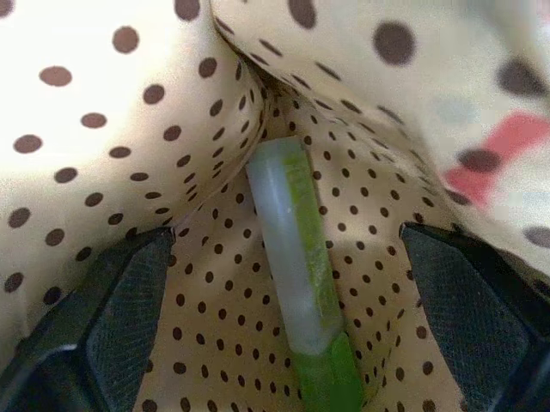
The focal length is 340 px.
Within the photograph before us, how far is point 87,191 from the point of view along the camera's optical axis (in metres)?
0.07

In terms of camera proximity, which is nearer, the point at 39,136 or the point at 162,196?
the point at 39,136

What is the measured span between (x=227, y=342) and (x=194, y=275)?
0.095ft

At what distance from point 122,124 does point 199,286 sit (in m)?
0.07

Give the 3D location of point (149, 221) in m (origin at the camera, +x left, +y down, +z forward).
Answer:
(0.033, 0.004, 0.093)

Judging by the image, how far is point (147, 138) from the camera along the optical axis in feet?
0.24

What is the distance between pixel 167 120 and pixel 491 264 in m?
0.07

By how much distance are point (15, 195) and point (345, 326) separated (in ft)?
0.39

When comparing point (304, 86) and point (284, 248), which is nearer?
point (304, 86)

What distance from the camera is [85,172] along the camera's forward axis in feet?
0.23

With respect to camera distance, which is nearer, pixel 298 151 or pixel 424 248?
pixel 424 248

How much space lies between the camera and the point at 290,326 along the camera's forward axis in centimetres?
12.9

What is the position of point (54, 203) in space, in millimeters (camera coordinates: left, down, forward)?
(45, 0, 70)

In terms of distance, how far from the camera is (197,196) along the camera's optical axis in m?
0.11

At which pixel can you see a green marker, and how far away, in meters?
(292, 250), 0.125 meters

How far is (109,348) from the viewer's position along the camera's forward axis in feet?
0.20

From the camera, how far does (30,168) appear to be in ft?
0.21

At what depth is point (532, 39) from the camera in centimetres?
3.6
